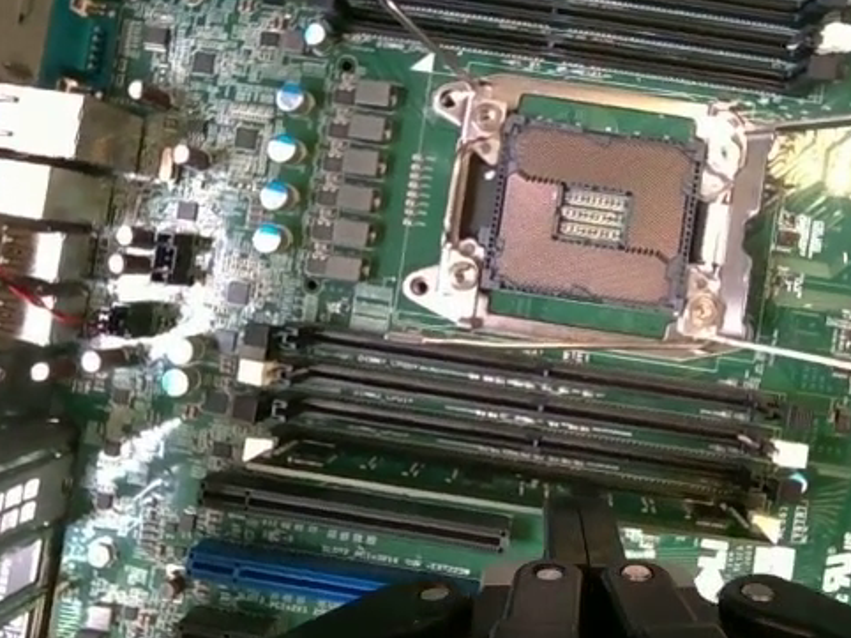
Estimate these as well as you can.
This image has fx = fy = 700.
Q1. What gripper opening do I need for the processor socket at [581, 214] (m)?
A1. roughly 0.057 m

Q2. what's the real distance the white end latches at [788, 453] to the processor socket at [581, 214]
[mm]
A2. roughly 87 mm

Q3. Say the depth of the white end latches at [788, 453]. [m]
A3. roughly 0.186 m

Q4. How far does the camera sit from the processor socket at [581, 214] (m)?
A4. roughly 0.205 m

